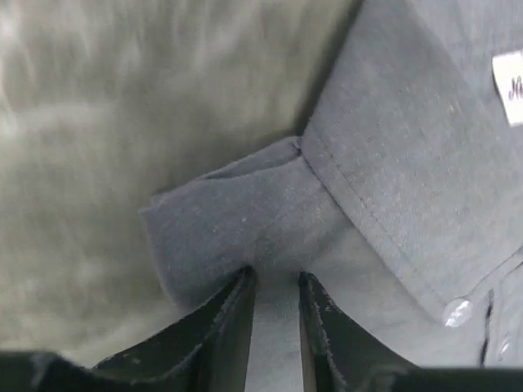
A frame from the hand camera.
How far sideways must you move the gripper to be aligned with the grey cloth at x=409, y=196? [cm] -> Right 4.4 cm.
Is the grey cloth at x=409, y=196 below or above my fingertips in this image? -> Above.
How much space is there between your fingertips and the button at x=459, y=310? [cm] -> 7.5 cm.
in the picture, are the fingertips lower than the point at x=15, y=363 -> No.
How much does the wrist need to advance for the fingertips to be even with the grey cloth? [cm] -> 1.9 cm.
